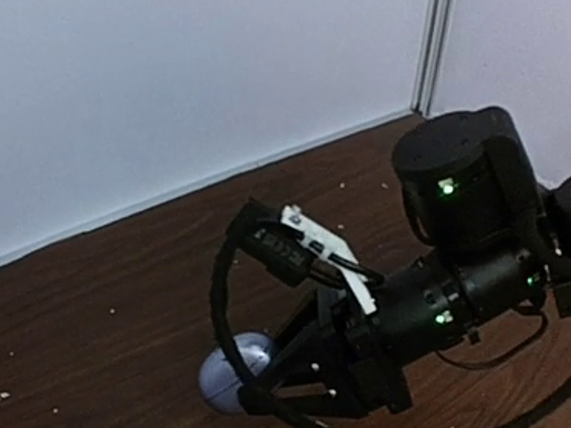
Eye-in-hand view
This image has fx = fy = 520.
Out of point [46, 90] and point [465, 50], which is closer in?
The closer one is point [46, 90].

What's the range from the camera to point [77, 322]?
Point [77, 322] sits about 47.7 cm away.

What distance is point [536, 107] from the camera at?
About 74.5 cm from the camera.

